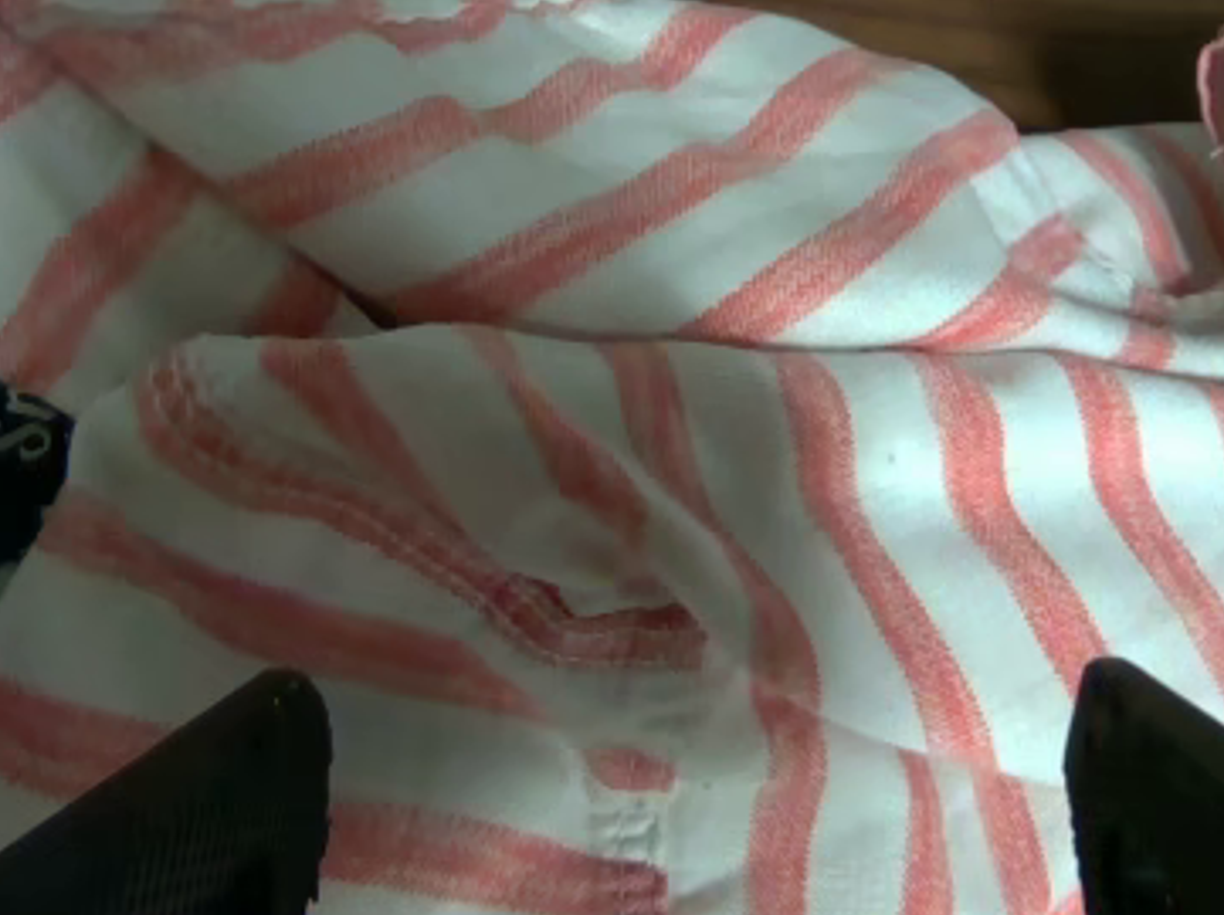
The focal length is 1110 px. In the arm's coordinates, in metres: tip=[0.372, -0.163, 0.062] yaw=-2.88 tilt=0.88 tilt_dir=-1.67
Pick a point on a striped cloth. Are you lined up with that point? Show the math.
Striped cloth: pixel (686, 401)
Where the gripper would land, going straight down: (515, 722)
Error right in the picture: about 0.021 m
Error up in the picture: about 0.043 m
Picture right, in the arm's axes = (cos(yaw), sin(yaw)) = (cos(-2.88), sin(-2.88)) = (-0.966, -0.259)
Picture up, in the arm's axes = (-sin(yaw), cos(yaw)) = (0.259, -0.966)
Move = error right * picture right + error up * picture up = 0.021 * (-0.966, -0.259) + 0.043 * (0.259, -0.966) = (-0.009, -0.047) m
New position = tip + move = (0.372, -0.163) + (-0.009, -0.047) = (0.363, -0.210) m
Length of the move = sqrt((-0.009)^2 + (-0.047)^2) = 0.048 m
Lined up (within 0.02 m)? 0.048 >= 0.02, so no
